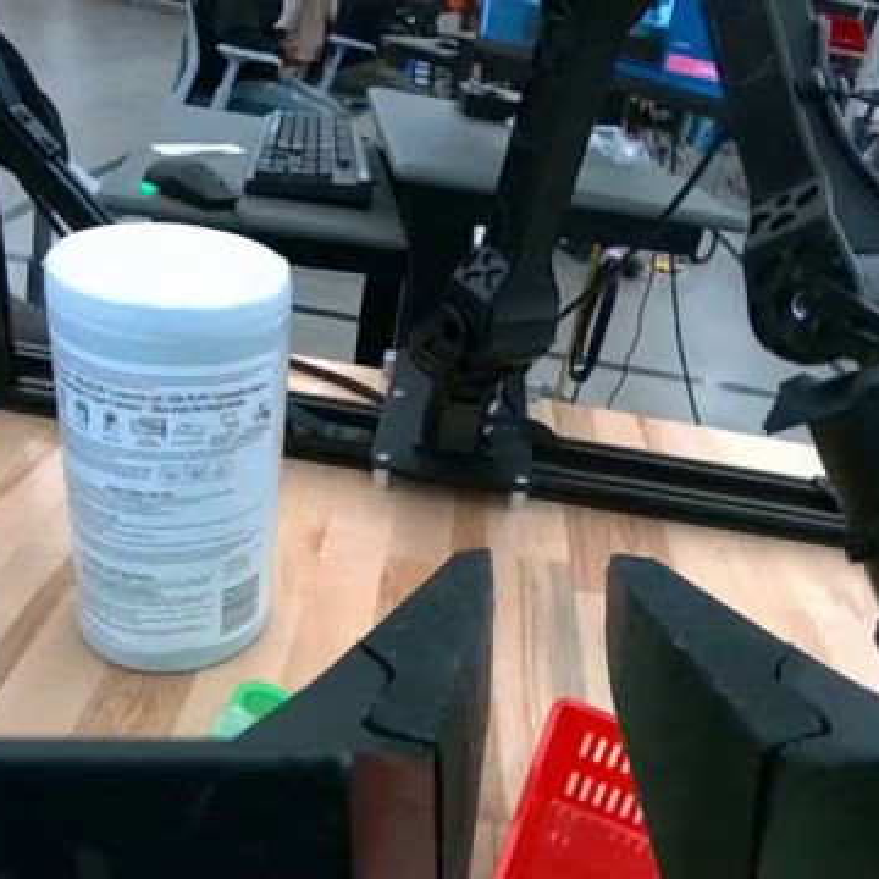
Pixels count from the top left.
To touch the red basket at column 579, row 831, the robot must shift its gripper 0.041 meters to the right, 0.258 meters down and 0.199 meters forward.
